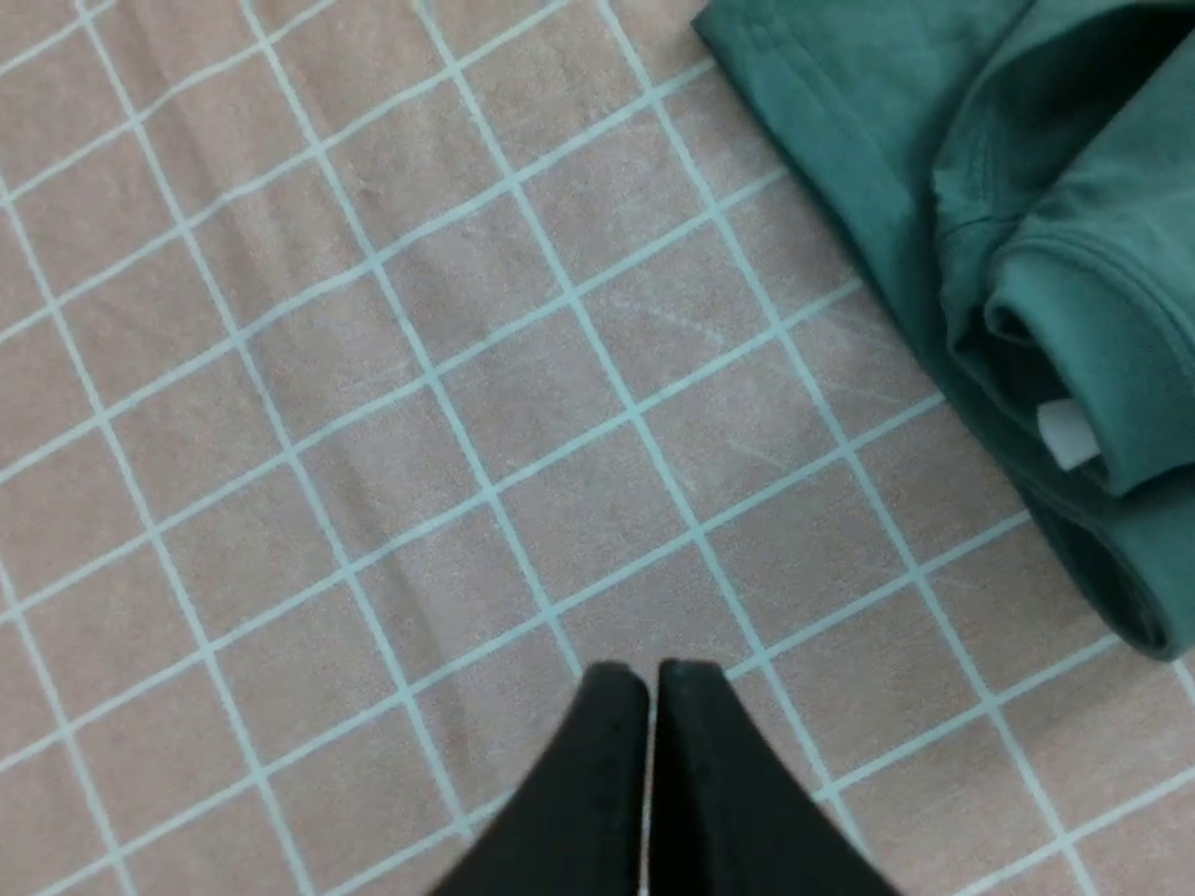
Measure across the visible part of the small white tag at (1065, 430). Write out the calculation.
Physical span: about 1.7 cm
Opposite edges: (1051, 401), (1082, 465)
Apparent span = sqrt((1082 - 1051)^2 + (465 - 401)^2) = 71 px
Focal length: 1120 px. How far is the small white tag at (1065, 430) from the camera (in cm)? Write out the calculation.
Distance = focal length * physical span / apparent span = 1120 * 1.7 / 71 = 26.8 cm
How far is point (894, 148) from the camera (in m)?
0.315
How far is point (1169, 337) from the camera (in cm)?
24.0
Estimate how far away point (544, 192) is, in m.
0.334
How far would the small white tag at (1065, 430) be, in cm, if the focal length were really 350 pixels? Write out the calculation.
Distance = focal length * physical span / apparent span = 350 * 1.7 / 71 = 8.4 cm
